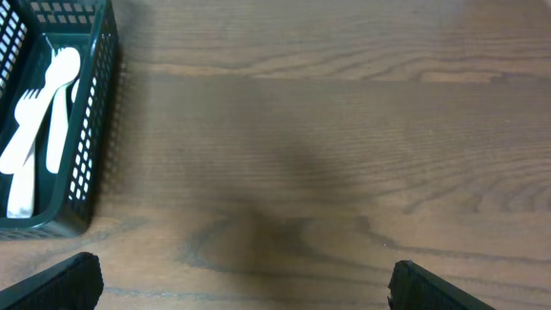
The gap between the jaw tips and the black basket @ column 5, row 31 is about 389 mm.
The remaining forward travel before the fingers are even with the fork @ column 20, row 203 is 166 mm.
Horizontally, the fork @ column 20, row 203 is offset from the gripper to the left.
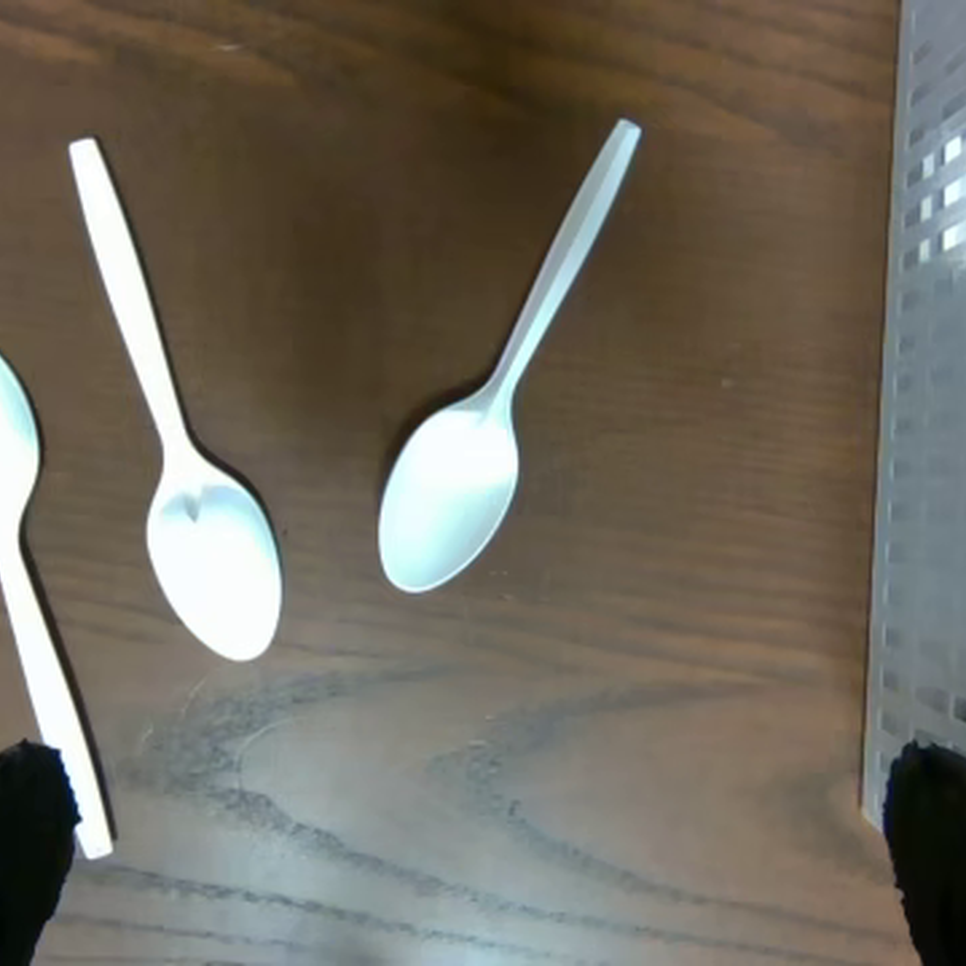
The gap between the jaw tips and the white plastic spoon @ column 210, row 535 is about 196 mm.
